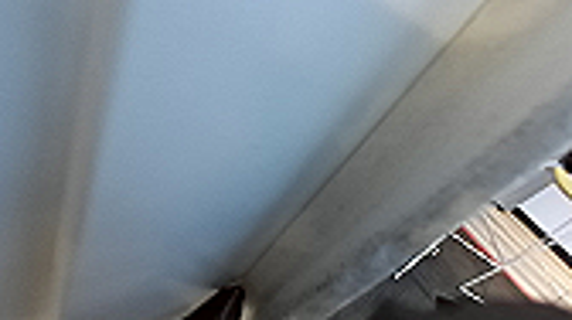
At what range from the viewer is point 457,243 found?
224.9 cm

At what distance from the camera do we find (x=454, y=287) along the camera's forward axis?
72.72 inches

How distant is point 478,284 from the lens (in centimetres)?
199.3

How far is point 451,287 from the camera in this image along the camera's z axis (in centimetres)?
182.7
